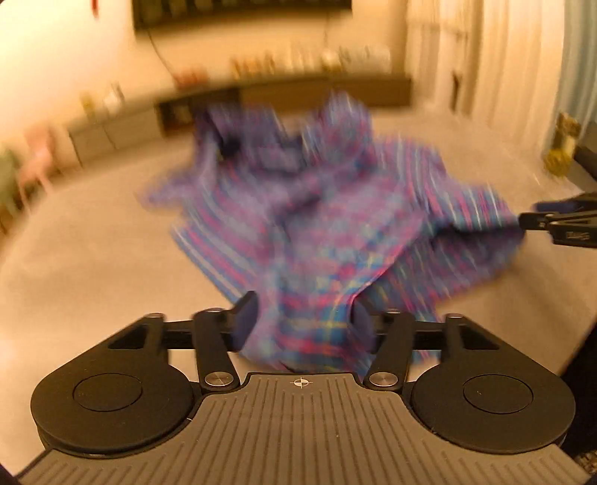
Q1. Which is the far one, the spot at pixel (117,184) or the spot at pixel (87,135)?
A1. spot at pixel (87,135)

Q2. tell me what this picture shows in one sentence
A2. a black gripper is in front of a rumpled blue, purple and pink checked cloth on a pale surface, with a low cabinet and curtains blurred in the background.

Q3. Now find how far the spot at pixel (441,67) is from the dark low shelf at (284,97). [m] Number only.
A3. 1.20

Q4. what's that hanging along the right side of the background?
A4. those look like curtains.

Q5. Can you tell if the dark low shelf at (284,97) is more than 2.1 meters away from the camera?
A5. no

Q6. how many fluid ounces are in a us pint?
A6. 16 fluid ounces

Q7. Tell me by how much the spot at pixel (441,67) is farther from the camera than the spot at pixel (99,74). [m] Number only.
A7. 0.34

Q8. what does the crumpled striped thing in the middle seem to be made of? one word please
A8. fabric

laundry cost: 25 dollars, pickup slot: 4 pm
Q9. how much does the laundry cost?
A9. the laundry costs 25 dollars.

